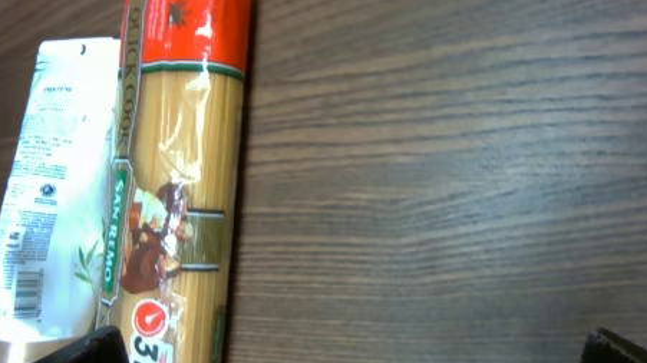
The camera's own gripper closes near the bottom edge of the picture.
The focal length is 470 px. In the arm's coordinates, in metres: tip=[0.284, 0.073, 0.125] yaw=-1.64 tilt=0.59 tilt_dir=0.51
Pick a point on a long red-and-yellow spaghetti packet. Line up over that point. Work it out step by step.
Long red-and-yellow spaghetti packet: pixel (177, 175)
Going straight down, the gripper lands at: (449, 275)
Offset right in the picture ≈ -0.136 m
Offset up in the picture ≈ 0.048 m
Picture right, in the arm's axes = (cos(yaw), sin(yaw)) = (cos(-1.64), sin(-1.64)) = (-0.069, -0.998)
Picture up, in the arm's axes = (-sin(yaw), cos(yaw)) = (0.998, -0.069)
Move = offset right · picture right + offset up · picture up = -0.136 · (-0.069, -0.998) + 0.048 · (0.998, -0.069) = (0.057, 0.132) m
Goal = tip + move = (0.284, 0.073) + (0.057, 0.132) = (0.341, 0.205) m
Distance to move = √(0.057² + 0.132²) = 0.144 m
Already lined up (within 0.02 m)? 0.144 ≥ 0.02, so no
